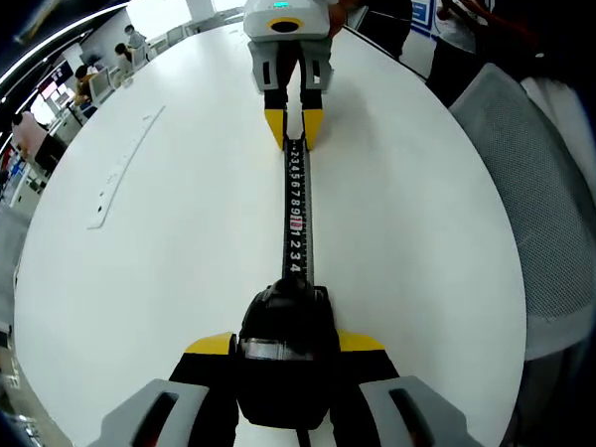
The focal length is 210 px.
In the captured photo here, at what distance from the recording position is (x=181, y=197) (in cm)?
21.3

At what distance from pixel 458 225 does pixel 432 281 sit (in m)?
0.075

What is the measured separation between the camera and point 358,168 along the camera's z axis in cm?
21.6

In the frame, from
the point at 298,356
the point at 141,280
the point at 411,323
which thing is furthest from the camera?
the point at 141,280

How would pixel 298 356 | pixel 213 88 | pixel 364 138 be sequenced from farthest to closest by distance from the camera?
pixel 213 88 → pixel 364 138 → pixel 298 356

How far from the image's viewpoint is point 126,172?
24.9 centimetres

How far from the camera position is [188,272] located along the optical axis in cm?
17.3

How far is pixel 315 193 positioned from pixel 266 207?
4.9 cm

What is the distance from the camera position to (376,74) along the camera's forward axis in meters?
0.339

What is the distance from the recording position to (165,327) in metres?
0.149

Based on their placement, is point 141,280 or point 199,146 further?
point 199,146

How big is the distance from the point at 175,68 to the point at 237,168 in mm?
669

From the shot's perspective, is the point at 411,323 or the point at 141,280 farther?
the point at 141,280

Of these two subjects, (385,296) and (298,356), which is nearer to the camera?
(298,356)

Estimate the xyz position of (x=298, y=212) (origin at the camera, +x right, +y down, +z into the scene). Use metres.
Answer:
(0.000, -0.010, 0.186)

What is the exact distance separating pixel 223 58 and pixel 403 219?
25.43 inches

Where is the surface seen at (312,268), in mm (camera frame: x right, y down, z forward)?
(12, 37, 168)

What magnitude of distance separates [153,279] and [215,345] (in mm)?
133

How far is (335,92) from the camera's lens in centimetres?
29.5

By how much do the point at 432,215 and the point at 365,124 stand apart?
14.8 centimetres

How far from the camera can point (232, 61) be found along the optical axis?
1.388 feet

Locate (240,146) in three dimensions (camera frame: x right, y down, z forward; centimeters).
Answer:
(-7.0, -9.5, 24.1)

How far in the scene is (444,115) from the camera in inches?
10.80
